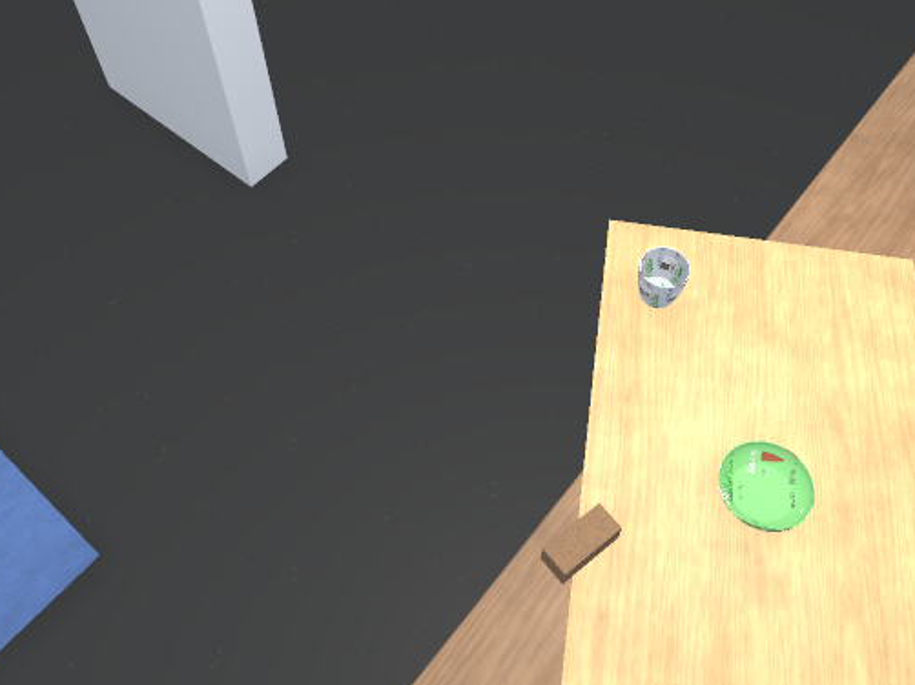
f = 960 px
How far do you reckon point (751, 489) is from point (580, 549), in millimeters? about 197 mm
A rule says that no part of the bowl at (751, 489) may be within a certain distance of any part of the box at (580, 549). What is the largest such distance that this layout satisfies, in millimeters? about 109 mm
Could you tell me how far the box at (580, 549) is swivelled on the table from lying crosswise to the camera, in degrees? about 38°
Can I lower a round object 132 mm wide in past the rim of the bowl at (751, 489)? no
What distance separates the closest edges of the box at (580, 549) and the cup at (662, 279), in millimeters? about 255 mm
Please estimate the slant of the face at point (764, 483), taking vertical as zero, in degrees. about 90°
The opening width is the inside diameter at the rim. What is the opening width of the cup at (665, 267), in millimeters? about 54 mm
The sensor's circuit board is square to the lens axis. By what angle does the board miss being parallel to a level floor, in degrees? about 30°
